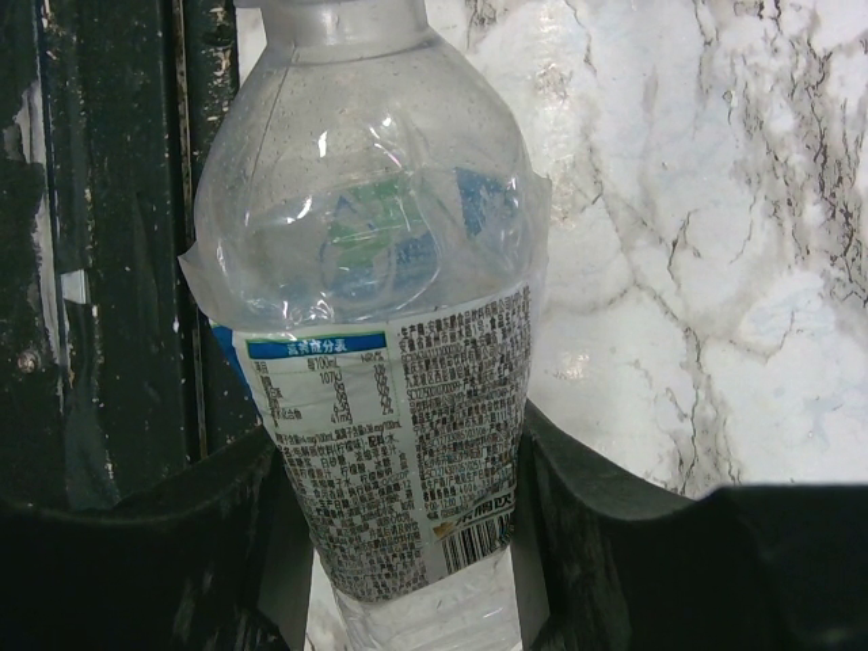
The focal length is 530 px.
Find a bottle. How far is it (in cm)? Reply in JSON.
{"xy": [362, 265], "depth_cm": 7.9}
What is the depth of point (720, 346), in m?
0.23
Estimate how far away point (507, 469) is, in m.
0.09
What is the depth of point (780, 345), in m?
0.22
